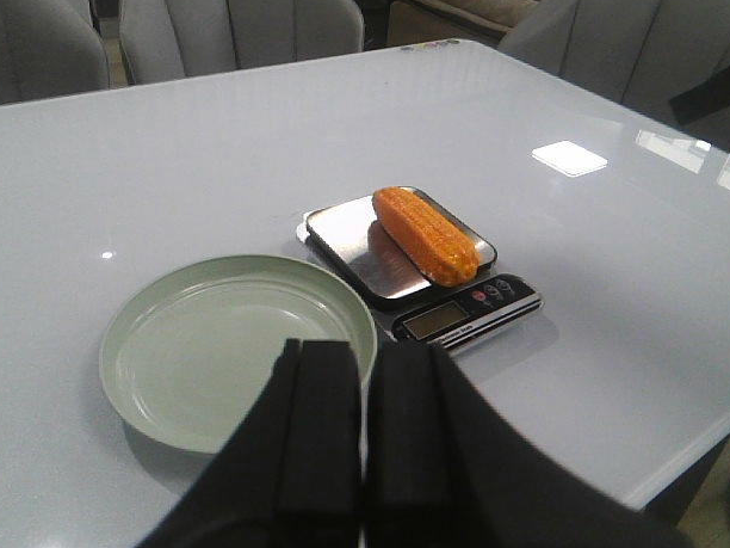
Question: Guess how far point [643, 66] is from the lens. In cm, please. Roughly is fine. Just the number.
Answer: 108

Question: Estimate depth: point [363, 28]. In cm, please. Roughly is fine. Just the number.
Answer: 120

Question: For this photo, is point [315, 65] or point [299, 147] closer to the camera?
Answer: point [299, 147]

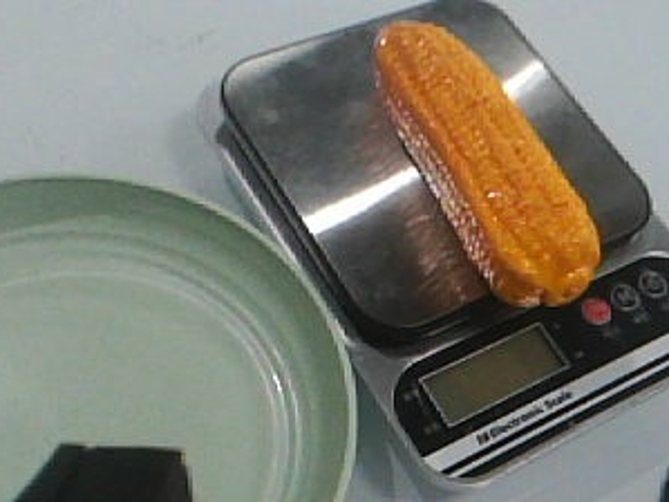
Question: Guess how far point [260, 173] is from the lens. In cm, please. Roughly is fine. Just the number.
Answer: 42

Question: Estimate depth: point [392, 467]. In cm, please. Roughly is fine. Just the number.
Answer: 40

